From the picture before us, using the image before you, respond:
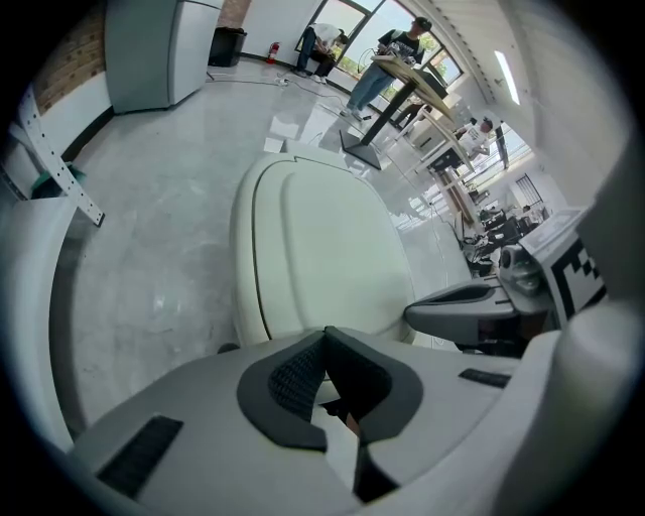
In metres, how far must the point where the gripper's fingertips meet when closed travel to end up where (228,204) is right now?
0.581

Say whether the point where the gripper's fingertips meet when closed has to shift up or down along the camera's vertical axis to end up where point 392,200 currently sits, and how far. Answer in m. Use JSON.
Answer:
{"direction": "up", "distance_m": 0.480}

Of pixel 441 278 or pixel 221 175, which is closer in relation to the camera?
pixel 221 175

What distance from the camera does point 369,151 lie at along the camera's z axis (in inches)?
43.43

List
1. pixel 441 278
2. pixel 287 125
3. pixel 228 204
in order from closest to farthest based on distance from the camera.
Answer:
pixel 228 204, pixel 287 125, pixel 441 278

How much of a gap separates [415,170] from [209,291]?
237.4cm

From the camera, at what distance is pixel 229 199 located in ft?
1.613

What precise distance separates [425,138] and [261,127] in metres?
4.119

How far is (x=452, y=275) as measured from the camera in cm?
112.9

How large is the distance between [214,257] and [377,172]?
1.201 meters

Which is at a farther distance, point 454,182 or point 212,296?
point 454,182

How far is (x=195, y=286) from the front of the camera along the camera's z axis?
1.202 feet

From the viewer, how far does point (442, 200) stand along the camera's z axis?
1870 millimetres

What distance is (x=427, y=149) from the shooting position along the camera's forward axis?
2.905 metres

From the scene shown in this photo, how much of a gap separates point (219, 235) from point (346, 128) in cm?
146.7

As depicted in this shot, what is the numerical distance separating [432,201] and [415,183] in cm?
33.1

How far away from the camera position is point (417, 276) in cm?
84.1

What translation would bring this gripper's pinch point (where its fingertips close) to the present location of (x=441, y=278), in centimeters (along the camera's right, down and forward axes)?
(89.0, 10.0, 89.1)

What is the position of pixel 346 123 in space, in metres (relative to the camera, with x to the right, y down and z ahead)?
(0.211, -1.369, 1.229)

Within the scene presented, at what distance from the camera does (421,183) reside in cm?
156.8

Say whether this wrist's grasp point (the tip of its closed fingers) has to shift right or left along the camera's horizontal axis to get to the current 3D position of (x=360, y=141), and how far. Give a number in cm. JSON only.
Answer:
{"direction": "right", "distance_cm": 29.1}

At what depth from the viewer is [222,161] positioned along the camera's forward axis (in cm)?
52.0

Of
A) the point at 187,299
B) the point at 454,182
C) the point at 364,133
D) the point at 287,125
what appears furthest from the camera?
the point at 454,182

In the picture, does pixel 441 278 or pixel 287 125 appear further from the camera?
pixel 441 278

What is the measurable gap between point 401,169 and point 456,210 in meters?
1.759

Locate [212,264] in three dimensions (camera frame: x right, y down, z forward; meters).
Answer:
(-0.350, 0.018, 0.408)

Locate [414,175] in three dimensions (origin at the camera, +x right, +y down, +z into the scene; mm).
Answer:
(1081, -1006, 1552)
